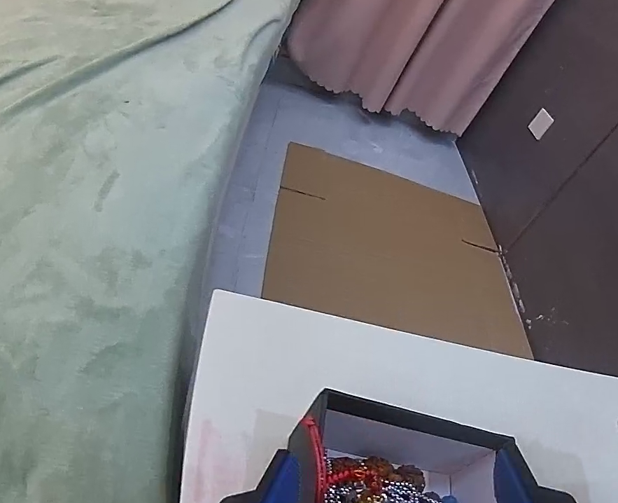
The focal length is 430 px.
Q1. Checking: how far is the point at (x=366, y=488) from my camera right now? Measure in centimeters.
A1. The camera is 15.9 centimeters from the point at (x=366, y=488).

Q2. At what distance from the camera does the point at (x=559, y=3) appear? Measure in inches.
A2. It's about 46.7 inches away.

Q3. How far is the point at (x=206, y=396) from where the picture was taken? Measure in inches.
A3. Looks like 8.4 inches.

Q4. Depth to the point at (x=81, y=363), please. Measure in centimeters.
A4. I'd estimate 20.5 centimeters.

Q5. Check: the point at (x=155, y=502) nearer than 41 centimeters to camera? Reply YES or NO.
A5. YES

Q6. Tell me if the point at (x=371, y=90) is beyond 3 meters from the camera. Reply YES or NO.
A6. NO

